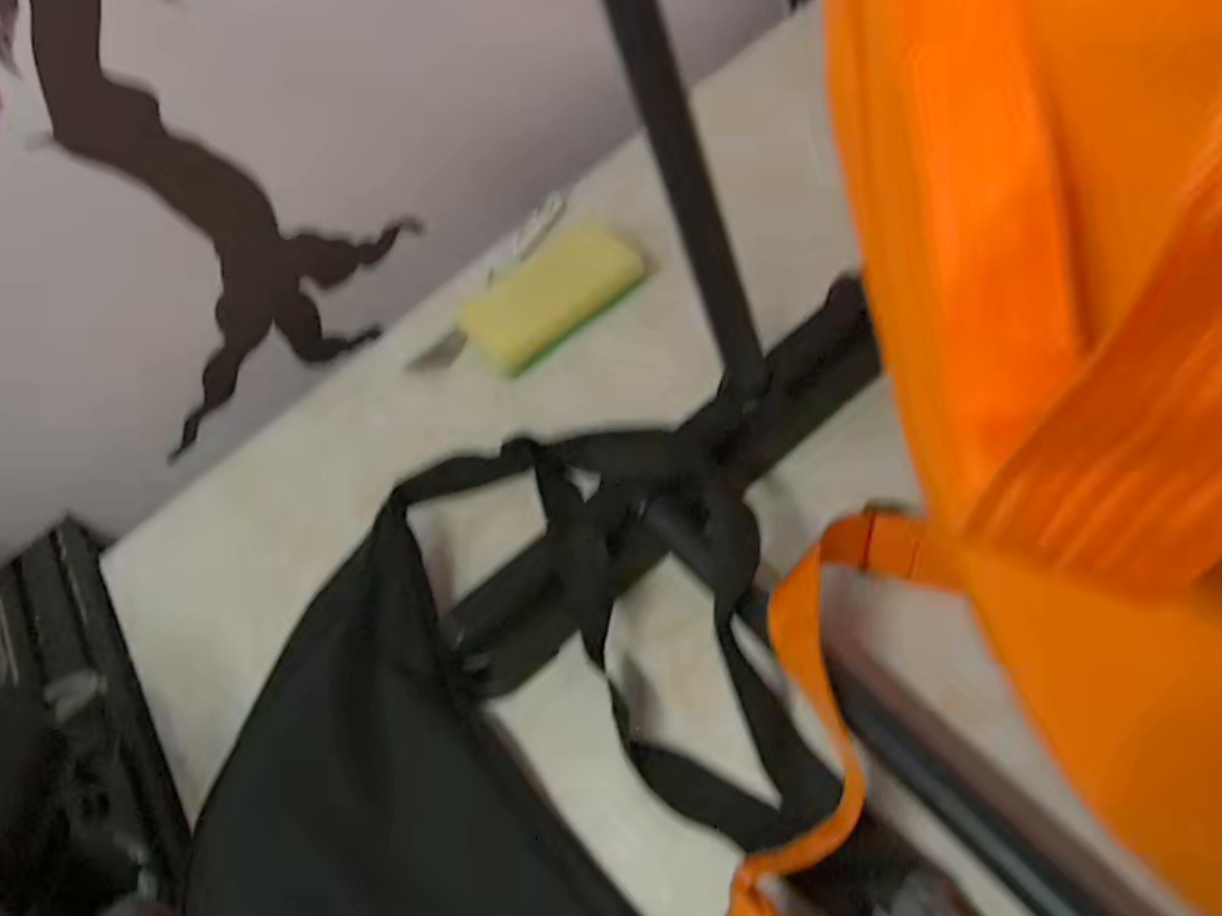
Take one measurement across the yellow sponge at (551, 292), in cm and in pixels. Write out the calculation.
Physical span ≈ 11.9 cm
Edge pixels: (476, 349), (623, 239)
Apparent span = √((623 - 476)² + (349 - 239)²) = 184 px
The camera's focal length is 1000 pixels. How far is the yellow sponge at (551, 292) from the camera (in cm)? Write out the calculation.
Distance from the camera = focal length · physical span / apparent span = 1000 · 11.9 / 184 = 64.7 cm
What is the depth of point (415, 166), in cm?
76.8
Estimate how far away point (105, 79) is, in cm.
63.5
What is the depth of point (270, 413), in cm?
79.2
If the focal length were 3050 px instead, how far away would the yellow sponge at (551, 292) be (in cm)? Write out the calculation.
Distance from the camera = focal length · physical span / apparent span = 3050 · 11.9 / 184 = 197.3 cm
